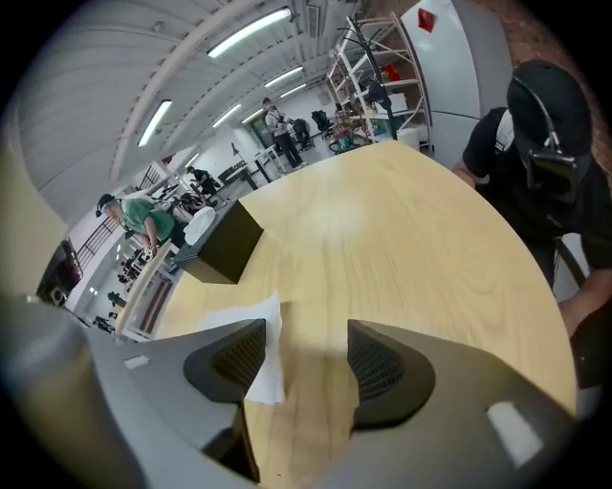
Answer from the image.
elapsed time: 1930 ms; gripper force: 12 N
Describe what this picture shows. A gripper is held over a pale table with a white sheet and a dark tissue box on it, in a workshop-like room where several people are sitting or standing.
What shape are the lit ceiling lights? They are long, narrow strips.
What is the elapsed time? The elapsed time is 1930 ms.
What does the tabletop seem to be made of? Light-coloured wood
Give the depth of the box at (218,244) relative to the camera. About 0.170 m.
